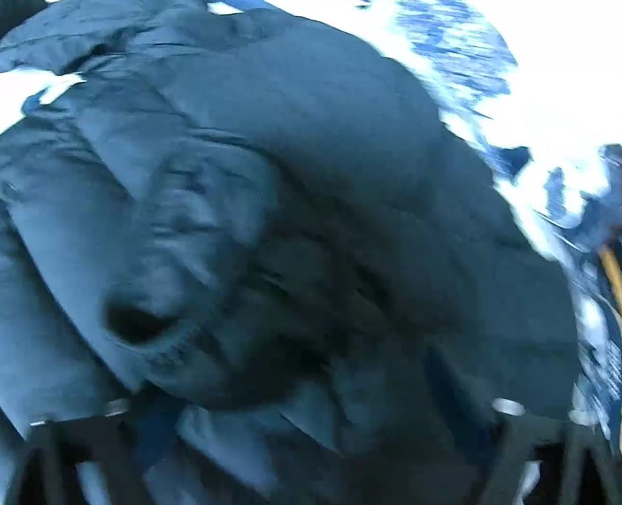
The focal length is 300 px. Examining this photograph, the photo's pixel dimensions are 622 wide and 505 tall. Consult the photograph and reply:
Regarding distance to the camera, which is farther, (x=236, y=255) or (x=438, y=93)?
(x=438, y=93)

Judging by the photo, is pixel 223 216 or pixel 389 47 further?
pixel 389 47

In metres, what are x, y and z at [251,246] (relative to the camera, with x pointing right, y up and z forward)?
(-0.029, 0.003, 0.144)

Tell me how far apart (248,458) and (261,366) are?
0.141 feet

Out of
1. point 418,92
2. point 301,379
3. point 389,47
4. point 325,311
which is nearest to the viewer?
point 301,379

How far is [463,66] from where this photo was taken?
473mm

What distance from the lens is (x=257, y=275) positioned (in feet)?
0.462

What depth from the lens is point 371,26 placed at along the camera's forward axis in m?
0.474

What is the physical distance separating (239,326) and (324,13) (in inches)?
20.96

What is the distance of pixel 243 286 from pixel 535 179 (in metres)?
0.667

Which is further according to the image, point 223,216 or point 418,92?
point 418,92

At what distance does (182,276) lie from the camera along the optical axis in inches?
4.74

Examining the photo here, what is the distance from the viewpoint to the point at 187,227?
132 millimetres

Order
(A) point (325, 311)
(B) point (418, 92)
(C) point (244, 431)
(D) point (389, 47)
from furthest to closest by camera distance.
(D) point (389, 47) → (B) point (418, 92) → (A) point (325, 311) → (C) point (244, 431)

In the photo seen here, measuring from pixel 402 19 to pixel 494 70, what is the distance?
22.7 centimetres

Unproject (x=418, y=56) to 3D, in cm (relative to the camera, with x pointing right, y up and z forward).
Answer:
(23.2, 42.7, 51.1)

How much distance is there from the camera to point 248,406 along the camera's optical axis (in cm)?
11.3

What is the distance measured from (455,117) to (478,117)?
11.9 cm

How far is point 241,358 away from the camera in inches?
4.73

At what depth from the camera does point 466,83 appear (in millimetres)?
491

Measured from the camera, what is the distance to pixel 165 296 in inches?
4.51

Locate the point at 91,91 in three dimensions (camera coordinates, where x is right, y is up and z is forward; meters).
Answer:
(-0.169, 0.128, 0.156)

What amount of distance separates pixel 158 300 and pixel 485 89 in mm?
676
